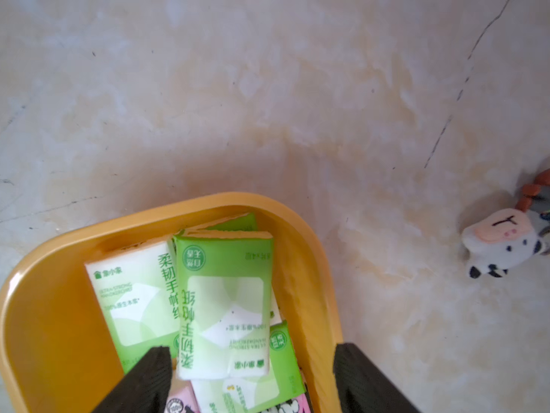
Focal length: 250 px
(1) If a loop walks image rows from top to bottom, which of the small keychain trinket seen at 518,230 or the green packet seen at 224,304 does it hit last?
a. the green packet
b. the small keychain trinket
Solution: a. the green packet
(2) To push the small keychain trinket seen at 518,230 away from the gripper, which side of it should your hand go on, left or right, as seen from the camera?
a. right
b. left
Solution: b. left
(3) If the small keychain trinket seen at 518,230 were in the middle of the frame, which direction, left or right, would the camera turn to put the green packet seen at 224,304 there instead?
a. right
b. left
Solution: b. left
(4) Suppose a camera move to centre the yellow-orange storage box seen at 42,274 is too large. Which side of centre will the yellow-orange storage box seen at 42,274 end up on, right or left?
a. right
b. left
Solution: a. right
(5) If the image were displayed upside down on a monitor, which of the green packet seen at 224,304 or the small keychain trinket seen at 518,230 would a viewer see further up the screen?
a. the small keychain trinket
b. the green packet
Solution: b. the green packet
